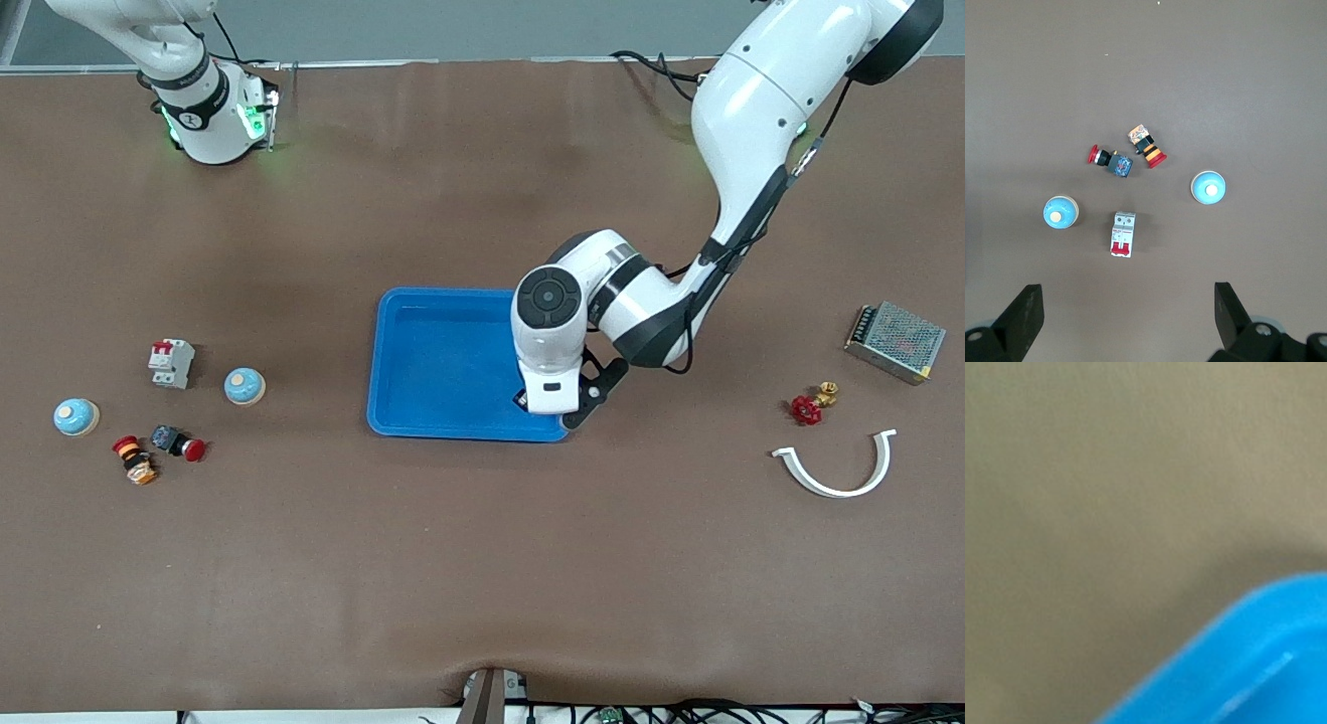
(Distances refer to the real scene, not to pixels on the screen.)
Pixel (1124,557) from pixel (1068,595), distance? Reply in plain English. Answer: roughly 2.2 centimeters
Pixel (979,373) from pixel (1225,620), distance? Reply in plain English. Answer: roughly 11.5 centimeters
Pixel (1044,538) from pixel (976,383), distance? Reply in plain English. Answer: roughly 5.3 centimeters
Pixel (1124,557) is how far from the camera? Reply in plain English. Answer: Somewhere near 21.3 centimeters.
Please tell me the depth of pixel (979,373) as seen from the camera. Reply in plain English. Answer: I'd estimate 22.3 centimeters.
